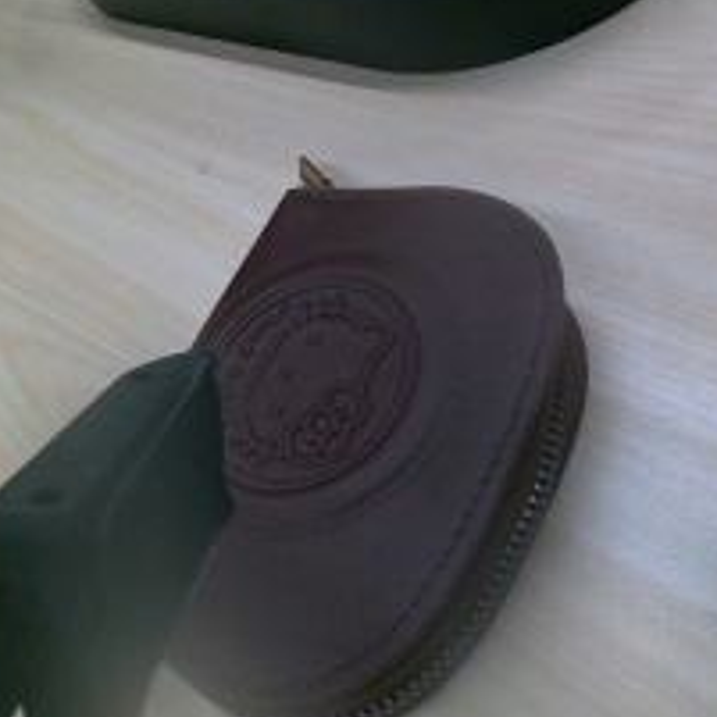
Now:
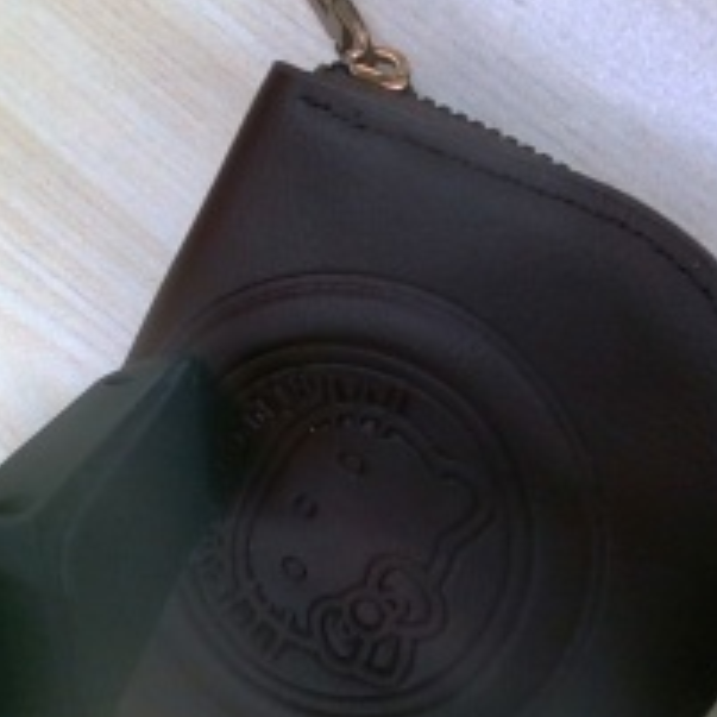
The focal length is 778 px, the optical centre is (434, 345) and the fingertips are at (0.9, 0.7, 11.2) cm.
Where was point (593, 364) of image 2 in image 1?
[446, 252]
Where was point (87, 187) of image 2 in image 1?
[185, 317]
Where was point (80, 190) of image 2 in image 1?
[181, 319]
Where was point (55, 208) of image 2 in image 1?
[166, 333]
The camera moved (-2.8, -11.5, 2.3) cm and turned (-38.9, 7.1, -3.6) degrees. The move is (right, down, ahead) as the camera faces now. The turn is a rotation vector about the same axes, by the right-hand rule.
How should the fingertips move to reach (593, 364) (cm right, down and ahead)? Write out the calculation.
In image 1: (446, 252)
Lens distortion: small
With the camera's turn undone = (446, 252) rotated by (38.9, -7.1, 3.6) degrees = (360, -459)
Parallax in y = -459 - 364 = -823 px
Pixels from centre = -459 - 345 = -804 px
Depth = (focal length * move down - pixels from centre * move ahead) / parallax = (778 * (-11.5) - (-804) * 2.3) / (-823) = (-8947 - (-1849.2)) / (-823) = -7097.8 / (-823) = 8.6 cm
Right of the camera = (x - centre x) * depth / focal length = (593 - 434) * 8.6 / 778 = 1.8 cm
Down from the camera = (y - centre y) * depth / focal length = (364 - 345) * 8.6 / 778 = 0.2 cm
Offset = (right, down, depth) - fingertips = (1.8, 0.2, 8.6) - (0.9, 0.7, 11.2) = (0.9, -0.5, -2.6) cm
Is that point where the fingertips would close? maybe
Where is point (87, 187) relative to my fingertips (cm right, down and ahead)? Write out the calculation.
In image 1: (185, 317)
Lens distortion: small
With the camera's turn undone = (185, 317) rotated by (38.9, -7.1, 3.6) degrees = (-15, -386)
Parallax in y = -386 - 187 = -573 px
Pixels from centre = -386 - 345 = -731 px
Depth = (focal length * move down - pixels from centre * move ahead) / parallax = (778 * (-11.5) - (-731) * 2.3) / (-573) = (-8947 - (-1681.3)) / (-573) = -7265.7 / (-573) = 12.7 cm
Right of the camera = (x - centre x) * depth / focal length = (87 - 434) * 12.7 / 778 = -5.7 cm
Down from the camera = (y - centre y) * depth / focal length = (187 - 345) * 12.7 / 778 = -2.6 cm
Offset = (right, down, depth) - fingertips = (-5.7, -2.6, 12.7) - (0.9, 0.7, 11.2) = (-6.6, -3.3, 1.5) cm
Is that point where the fingertips would close? no
